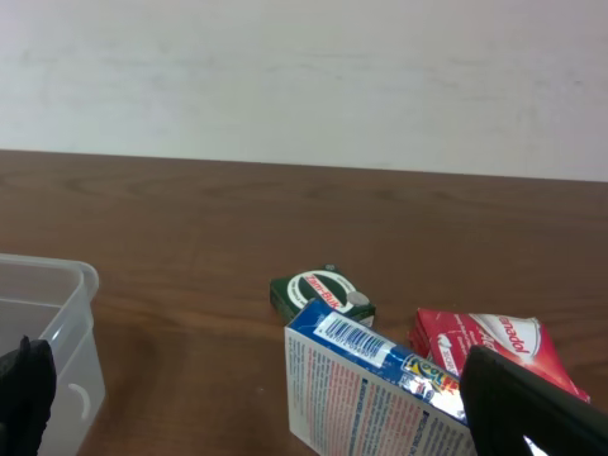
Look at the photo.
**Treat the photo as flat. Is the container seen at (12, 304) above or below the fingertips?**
In the photo, the container seen at (12, 304) is above the fingertips.

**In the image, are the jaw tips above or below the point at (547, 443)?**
In the image, the jaw tips are above the point at (547, 443).

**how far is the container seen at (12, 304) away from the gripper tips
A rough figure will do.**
The container is located 9 inches from the end effector's fingertips.

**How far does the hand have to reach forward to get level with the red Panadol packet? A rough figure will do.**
Only counting the approach direction, the red Panadol packet is forward of the fingertip plane by 6 inches.

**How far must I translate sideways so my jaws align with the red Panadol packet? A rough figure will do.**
Relative to the jaws, the side-to-side position of the red Panadol packet is 5 inches right.

